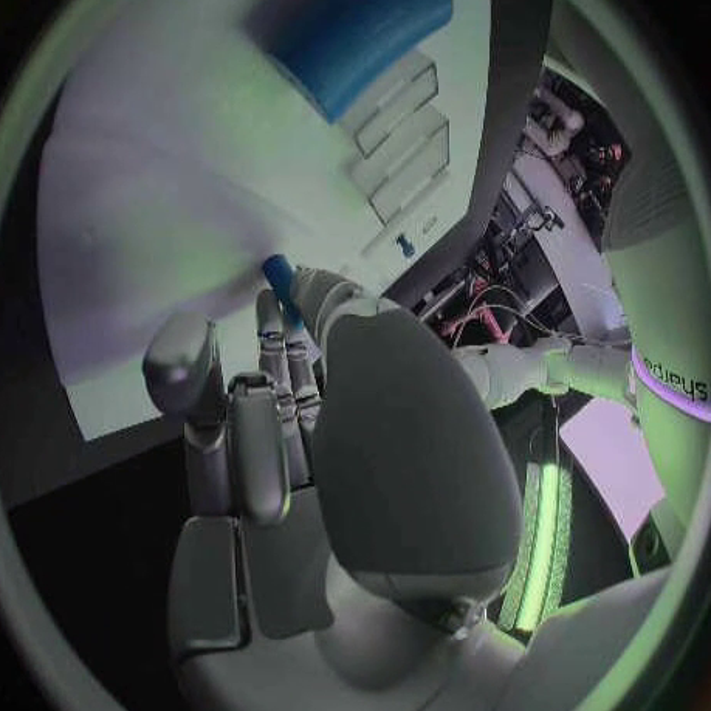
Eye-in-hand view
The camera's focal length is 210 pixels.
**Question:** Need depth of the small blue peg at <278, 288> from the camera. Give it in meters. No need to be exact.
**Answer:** about 0.12 m

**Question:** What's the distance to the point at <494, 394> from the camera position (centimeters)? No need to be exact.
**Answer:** about 35 cm

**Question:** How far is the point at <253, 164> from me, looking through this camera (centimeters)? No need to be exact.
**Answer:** about 7 cm

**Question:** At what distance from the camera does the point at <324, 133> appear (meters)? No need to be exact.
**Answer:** about 0.08 m

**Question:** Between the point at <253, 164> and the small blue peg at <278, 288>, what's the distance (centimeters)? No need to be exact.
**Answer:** about 6 cm

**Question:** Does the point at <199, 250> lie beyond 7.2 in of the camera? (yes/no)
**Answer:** no

